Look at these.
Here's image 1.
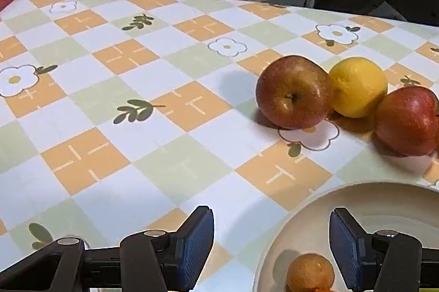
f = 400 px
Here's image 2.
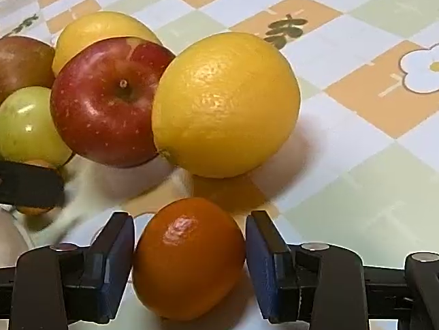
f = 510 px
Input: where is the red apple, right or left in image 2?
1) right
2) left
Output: 2
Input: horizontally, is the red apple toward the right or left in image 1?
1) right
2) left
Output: 1
